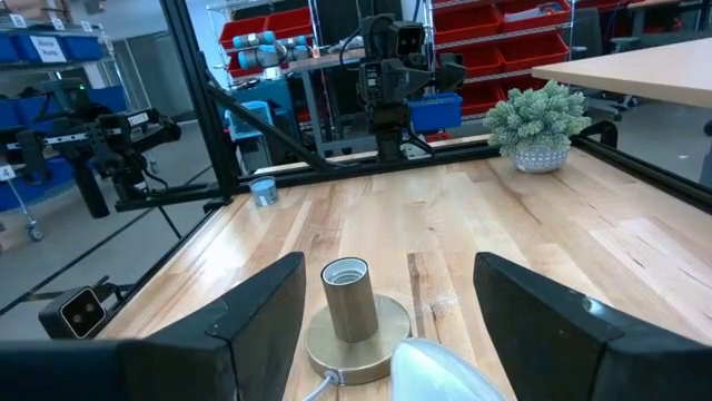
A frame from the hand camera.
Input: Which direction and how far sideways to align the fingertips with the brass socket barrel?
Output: Left by 0.022 m.
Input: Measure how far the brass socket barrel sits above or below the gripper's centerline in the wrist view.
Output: Down by 0.103 m.
